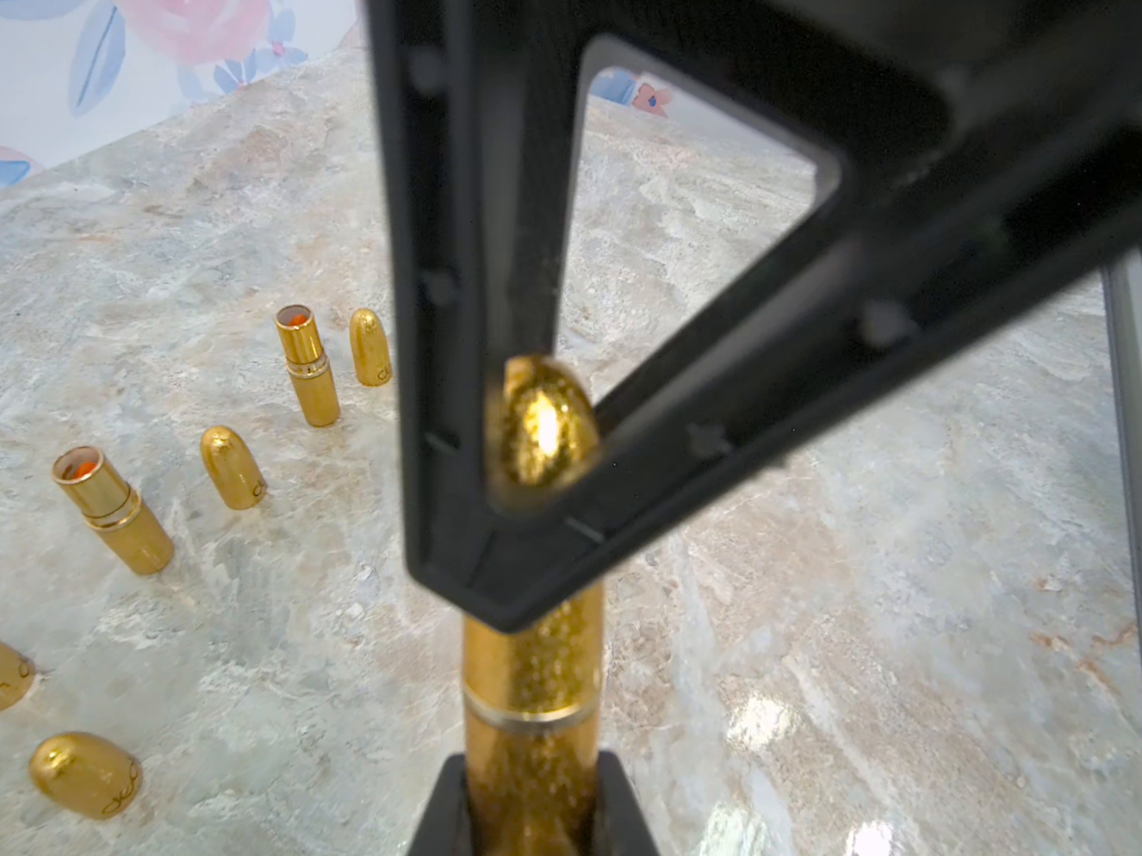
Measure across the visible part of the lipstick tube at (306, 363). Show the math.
Real size: about 6.0 cm
Opposite edges: (288, 306), (327, 425)
Apparent size = sqrt((327 - 288)^2 + (425 - 306)^2) = 125 px
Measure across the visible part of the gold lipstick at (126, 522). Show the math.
Real size: about 5.8 cm
Opposite edges: (66, 453), (163, 566)
Apparent size = sqrt((163 - 66)^2 + (566 - 453)^2) = 149 px
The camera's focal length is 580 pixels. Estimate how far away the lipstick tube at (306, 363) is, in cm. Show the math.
Distance = focal length * real size / apparent size = 580 * 6.0 / 125 = 27.8 cm
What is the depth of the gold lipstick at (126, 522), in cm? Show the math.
Distance = focal length * real size / apparent size = 580 * 5.8 / 149 = 22.6 cm
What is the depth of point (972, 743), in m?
0.221
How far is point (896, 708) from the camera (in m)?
0.227
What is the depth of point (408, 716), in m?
0.216
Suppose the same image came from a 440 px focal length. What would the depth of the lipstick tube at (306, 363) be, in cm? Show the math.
Distance = focal length * real size / apparent size = 440 * 6.0 / 125 = 21.1 cm
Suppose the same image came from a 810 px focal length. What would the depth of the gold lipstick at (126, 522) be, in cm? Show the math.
Distance = focal length * real size / apparent size = 810 * 5.8 / 149 = 31.5 cm
